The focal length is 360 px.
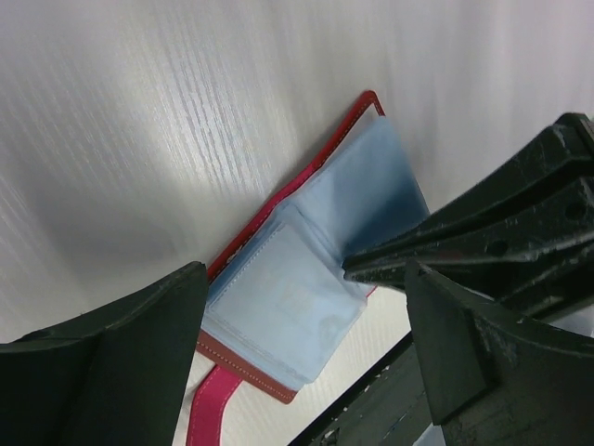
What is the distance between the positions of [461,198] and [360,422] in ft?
0.638

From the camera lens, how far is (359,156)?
0.624ft

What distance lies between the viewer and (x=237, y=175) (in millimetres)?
161

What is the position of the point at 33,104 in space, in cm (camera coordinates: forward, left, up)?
(11.2, 8.3, 3.7)

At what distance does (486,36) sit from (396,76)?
0.098 m

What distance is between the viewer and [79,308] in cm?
13.5

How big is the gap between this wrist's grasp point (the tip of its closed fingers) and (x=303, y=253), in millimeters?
36

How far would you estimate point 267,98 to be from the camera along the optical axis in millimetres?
160

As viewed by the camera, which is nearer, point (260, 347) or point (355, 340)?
point (260, 347)

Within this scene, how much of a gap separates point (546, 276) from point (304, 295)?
0.375 ft

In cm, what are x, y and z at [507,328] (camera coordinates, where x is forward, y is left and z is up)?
(7.8, -4.5, -2.3)

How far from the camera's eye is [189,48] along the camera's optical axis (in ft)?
0.443

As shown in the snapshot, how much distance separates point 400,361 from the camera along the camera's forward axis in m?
0.292

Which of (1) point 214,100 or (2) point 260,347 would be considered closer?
(1) point 214,100

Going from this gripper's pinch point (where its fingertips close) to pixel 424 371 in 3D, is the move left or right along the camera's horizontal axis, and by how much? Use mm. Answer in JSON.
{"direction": "right", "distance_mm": 41}

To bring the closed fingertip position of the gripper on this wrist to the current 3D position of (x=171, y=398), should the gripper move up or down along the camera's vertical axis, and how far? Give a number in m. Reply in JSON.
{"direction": "down", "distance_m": 0.034}

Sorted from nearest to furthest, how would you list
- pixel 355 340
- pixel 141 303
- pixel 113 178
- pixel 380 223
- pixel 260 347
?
1. pixel 141 303
2. pixel 113 178
3. pixel 260 347
4. pixel 380 223
5. pixel 355 340

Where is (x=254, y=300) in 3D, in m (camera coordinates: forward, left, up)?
(0.175, 0.023, -0.037)

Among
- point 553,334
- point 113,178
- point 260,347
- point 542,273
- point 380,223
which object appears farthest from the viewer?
point 380,223

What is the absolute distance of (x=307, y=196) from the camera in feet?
0.585

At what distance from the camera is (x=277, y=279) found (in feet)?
0.590

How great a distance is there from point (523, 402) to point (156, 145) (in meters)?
0.135

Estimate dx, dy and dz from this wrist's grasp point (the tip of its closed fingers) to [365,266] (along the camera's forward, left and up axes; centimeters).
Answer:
(4.7, -3.3, -0.4)

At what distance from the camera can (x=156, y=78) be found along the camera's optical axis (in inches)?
5.15

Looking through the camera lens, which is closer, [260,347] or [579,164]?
[579,164]

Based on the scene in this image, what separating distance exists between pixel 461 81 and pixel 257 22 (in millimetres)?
161

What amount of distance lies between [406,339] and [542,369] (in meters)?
0.246
